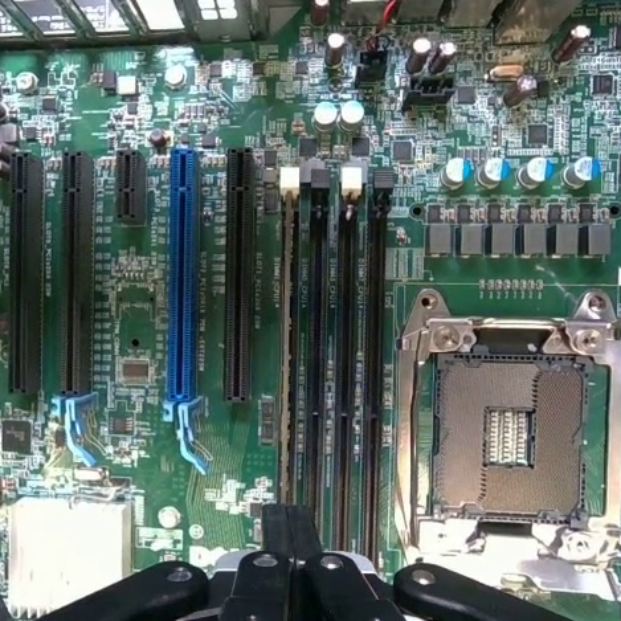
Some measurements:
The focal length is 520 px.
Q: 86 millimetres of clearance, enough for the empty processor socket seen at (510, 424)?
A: yes
